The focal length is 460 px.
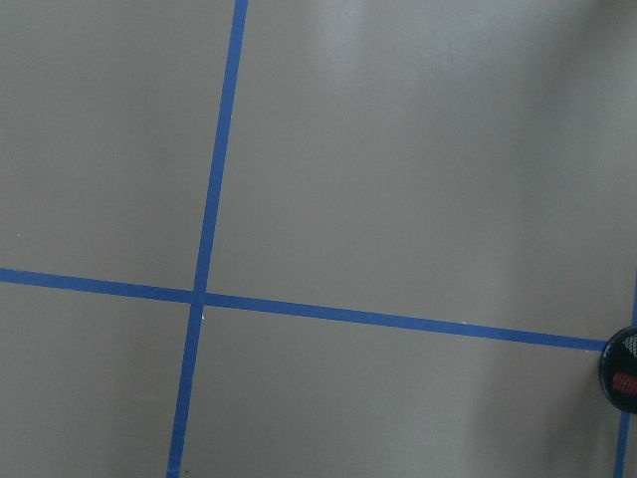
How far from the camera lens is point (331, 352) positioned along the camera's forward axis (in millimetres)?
388

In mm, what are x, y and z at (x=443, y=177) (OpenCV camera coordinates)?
(109, -55, 404)

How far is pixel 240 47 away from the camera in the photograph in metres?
0.38

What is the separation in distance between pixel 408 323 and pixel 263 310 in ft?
0.41

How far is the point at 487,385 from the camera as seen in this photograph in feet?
1.34

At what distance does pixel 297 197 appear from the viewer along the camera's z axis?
15.11 inches

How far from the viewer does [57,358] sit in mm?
355

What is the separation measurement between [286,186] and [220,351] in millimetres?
144

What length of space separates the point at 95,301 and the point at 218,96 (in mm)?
189

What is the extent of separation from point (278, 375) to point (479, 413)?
18.2 centimetres

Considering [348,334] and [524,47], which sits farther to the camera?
[524,47]

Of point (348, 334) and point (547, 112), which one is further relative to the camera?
point (547, 112)

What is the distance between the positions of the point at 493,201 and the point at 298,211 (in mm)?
175

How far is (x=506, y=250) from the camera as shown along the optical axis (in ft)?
1.35

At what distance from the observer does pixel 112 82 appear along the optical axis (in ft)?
1.19

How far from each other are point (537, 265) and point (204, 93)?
0.33 m

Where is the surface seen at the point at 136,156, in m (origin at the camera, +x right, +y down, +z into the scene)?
(-0.143, -0.066, 0.364)

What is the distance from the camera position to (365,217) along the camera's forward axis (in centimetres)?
39.3

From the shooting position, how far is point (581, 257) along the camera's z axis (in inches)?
16.71

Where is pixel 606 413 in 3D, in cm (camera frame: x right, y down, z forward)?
(26.9, 16.1, 42.8)

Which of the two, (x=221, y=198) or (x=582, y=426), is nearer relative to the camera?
(x=221, y=198)
